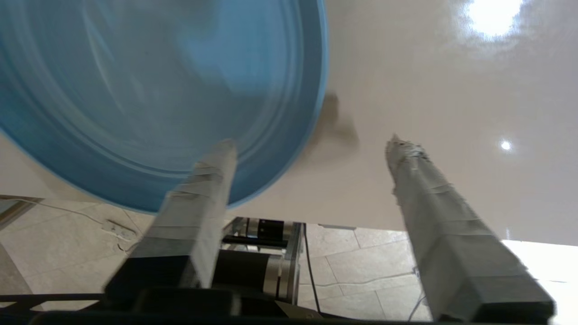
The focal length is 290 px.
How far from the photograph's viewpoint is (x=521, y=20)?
0.521ft

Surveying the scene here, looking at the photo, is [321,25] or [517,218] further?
[517,218]

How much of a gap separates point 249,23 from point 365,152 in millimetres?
114

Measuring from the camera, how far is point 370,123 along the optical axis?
19.6 cm

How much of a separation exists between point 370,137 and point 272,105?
7.1 centimetres

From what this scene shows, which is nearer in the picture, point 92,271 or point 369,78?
point 369,78

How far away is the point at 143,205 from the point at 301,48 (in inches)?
5.88

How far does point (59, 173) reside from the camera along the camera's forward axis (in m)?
0.188

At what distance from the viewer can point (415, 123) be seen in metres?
0.193

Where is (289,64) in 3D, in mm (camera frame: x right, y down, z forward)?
(-1, -61, 180)

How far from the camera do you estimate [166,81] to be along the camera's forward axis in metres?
0.196

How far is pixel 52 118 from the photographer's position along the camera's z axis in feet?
0.631

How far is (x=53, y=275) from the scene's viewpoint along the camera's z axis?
1727 millimetres

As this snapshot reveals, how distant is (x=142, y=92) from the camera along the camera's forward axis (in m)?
0.200

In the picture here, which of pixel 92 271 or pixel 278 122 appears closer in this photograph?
pixel 278 122

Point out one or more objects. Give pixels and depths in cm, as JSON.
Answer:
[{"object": "plate", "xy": [136, 90], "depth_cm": 19.9}]

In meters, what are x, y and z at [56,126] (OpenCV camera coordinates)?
(-0.159, -0.025, 0.194)

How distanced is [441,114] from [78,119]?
247mm
